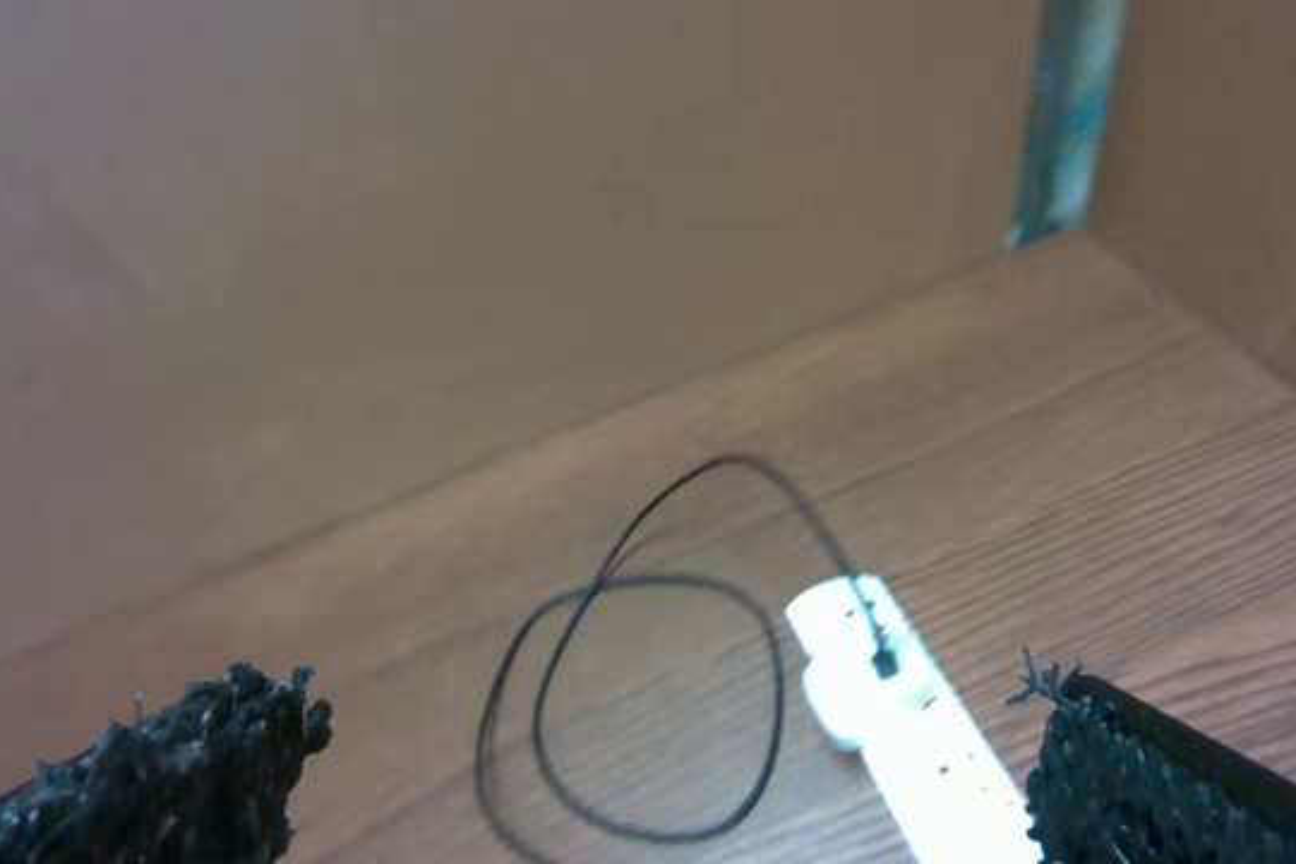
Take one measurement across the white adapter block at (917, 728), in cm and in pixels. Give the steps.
Physical span ≈ 6.8 cm
Endpoints: (866, 763), (960, 701)
Span in the image = √((960 - 866)² + (763 - 701)²) = 113 px
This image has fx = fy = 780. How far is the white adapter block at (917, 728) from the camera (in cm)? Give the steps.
Depth = focal length · physical span / span in the image = 780 · 6.8 / 113 = 46.9 cm
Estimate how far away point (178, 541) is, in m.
0.655
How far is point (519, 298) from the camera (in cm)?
60.8
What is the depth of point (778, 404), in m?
0.675
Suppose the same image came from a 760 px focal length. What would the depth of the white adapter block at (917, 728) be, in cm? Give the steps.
Depth = focal length · physical span / span in the image = 760 · 6.8 / 113 = 45.7 cm
